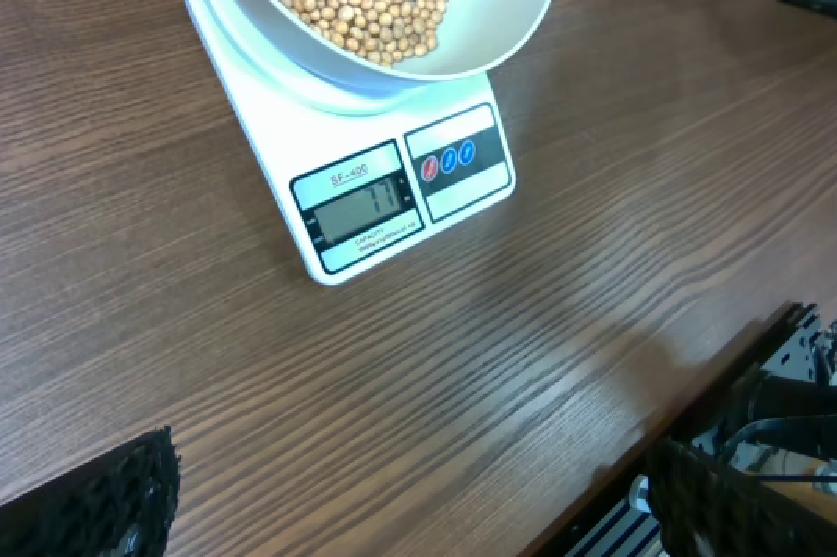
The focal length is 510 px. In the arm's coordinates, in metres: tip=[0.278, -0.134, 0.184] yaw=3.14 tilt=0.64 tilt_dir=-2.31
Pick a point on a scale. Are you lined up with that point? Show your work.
Scale: at (387, 163)
Spot straight below the gripper: (257, 345)
Error right in the picture ≈ 0.066 m
Error up in the picture ≈ 0.101 m
Picture right, in the arm's axes = (cos(yaw), sin(yaw)) = (cos(3.14), sin(3.14)) = (-1.000, 0.002)
Picture up, in the arm's axes = (-sin(yaw), cos(yaw)) = (-0.002, -1.000)
Move = error right · picture right + error up · picture up = 0.066 · (-1.000, 0.002) + 0.101 · (-0.002, -1.000) = (-0.066, -0.101) m
Goal = tip + move = (0.278, -0.134) + (-0.066, -0.101) = (0.212, -0.235) m
Distance to move = √((-0.066)² + (-0.101)²) = 0.121 m
Lined up (within 0.02 m)? 0.121 ≥ 0.02, so no
